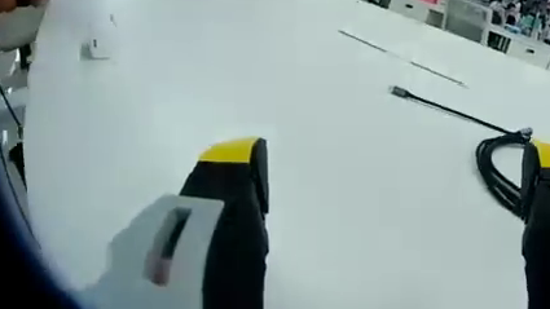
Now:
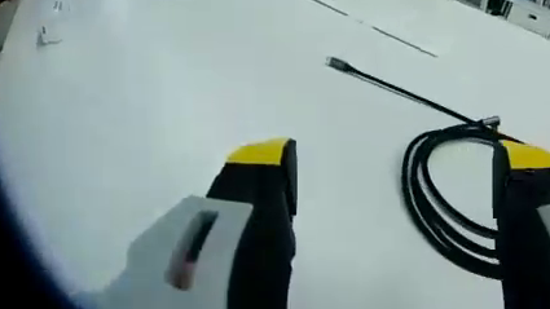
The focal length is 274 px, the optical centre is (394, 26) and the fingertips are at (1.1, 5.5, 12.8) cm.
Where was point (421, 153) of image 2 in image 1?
[484, 157]
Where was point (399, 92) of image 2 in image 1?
[451, 113]
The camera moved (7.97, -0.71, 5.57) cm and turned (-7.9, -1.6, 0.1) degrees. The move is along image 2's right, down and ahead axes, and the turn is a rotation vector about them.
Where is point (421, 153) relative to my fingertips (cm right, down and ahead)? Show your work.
In image 1: (484, 157)
Lens distortion: too large to triangulate
Depth: about 20.6 cm
Right of the camera: about 2.2 cm
Down from the camera: about 10.3 cm
From the fingertips = (right, down, depth) - fingertips = (2.2, 10.3, 20.6) - (1.1, 5.5, 12.8) = (1.1, 4.8, 7.8) cm
Would closing now pinch that exact spot? no
